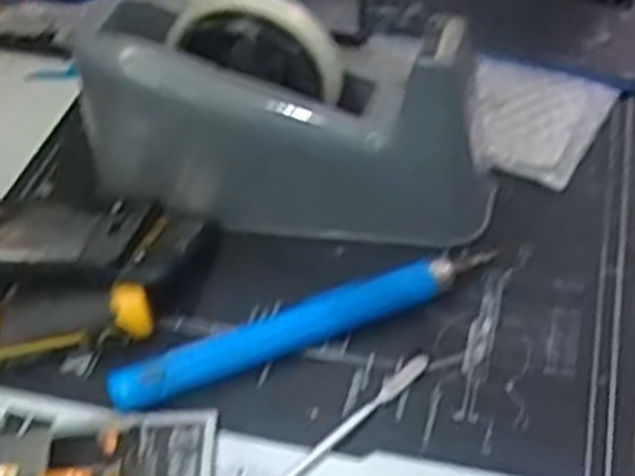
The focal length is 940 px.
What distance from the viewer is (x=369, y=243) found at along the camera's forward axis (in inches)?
18.49

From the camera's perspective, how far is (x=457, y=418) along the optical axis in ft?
1.304

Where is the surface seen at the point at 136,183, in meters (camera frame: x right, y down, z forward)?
(-0.092, -0.028, 0.480)

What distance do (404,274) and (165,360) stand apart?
0.373 feet

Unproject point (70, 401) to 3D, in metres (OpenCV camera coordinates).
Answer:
(-0.109, 0.072, 0.417)

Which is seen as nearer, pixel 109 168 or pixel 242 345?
pixel 242 345

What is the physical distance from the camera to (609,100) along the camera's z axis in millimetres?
530

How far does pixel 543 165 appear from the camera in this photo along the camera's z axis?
1.605 ft

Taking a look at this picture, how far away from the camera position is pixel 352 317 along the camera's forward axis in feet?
1.404

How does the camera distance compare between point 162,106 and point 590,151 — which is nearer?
point 162,106

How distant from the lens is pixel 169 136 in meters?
0.462

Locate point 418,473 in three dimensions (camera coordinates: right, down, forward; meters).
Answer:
(0.041, 0.094, 0.379)

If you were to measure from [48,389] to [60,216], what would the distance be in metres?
0.104

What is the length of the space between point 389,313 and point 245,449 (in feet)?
0.298

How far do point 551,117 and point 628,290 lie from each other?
0.118 metres

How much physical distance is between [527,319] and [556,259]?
1.58 inches

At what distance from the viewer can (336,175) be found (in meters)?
0.455

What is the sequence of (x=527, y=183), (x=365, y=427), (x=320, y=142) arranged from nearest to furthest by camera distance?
(x=365, y=427) → (x=320, y=142) → (x=527, y=183)

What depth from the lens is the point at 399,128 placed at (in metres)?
0.431

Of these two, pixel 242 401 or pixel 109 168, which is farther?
pixel 109 168

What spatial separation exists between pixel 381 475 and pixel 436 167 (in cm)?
14.7

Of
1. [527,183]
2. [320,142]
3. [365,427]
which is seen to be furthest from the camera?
[527,183]

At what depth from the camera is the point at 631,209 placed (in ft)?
1.561
